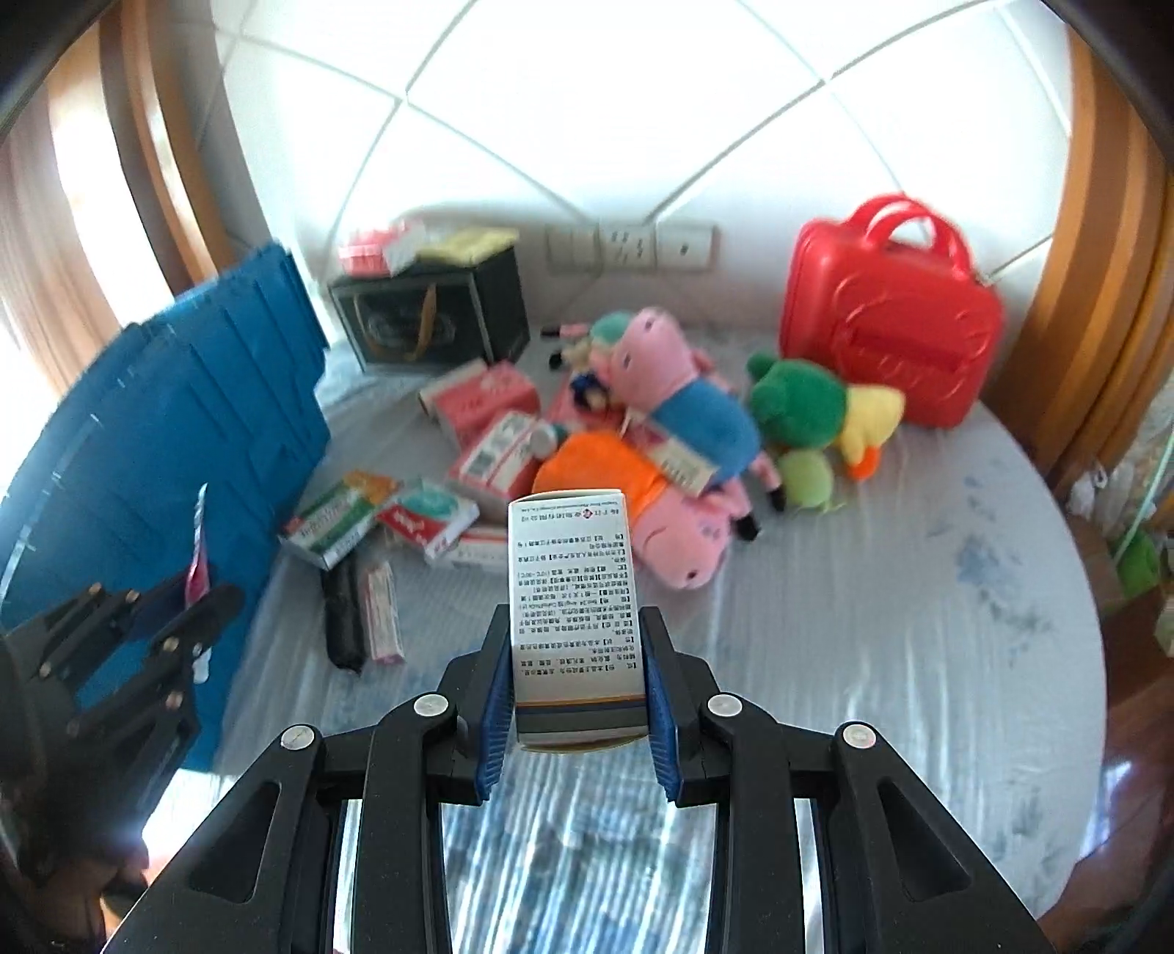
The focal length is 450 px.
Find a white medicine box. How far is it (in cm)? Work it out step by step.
Pixel: (573, 595)
Opposite edges: (510, 624), (637, 618)
Span in the image = √((637 - 510)² + (624 - 618)²) = 127 px
Real span ≈ 3.0 cm
Depth = focal length × real span / span in the image = 450 × 3.0 / 127 = 10.6 cm
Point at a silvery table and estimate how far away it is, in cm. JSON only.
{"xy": [844, 624], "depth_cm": 36.7}
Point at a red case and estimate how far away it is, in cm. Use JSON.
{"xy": [892, 331], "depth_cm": 41.6}
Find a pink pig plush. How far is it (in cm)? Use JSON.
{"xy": [676, 397], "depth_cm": 41.6}
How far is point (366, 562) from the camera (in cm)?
46.2
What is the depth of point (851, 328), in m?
0.437
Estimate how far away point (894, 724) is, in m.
0.297
